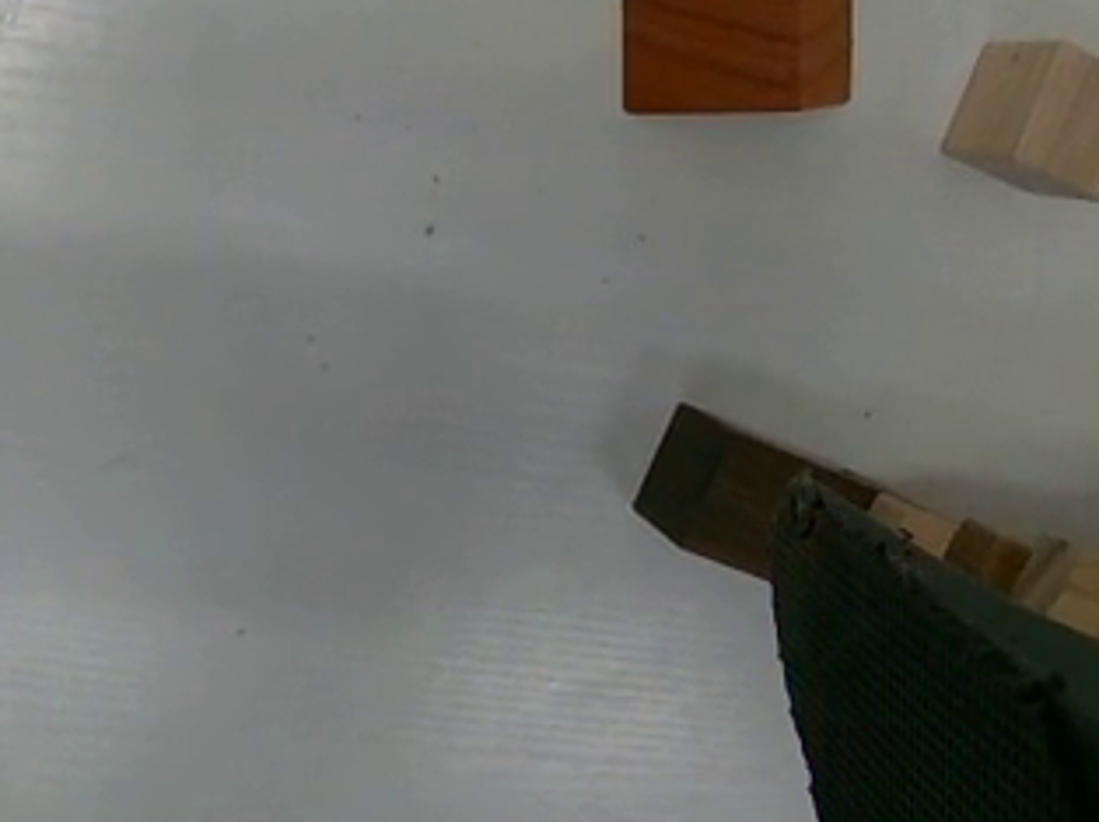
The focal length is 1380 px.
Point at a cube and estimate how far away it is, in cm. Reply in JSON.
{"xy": [1051, 113], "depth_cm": 31.5}
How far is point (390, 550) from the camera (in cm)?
33.0
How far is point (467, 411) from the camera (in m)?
0.33
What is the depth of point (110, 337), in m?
0.31
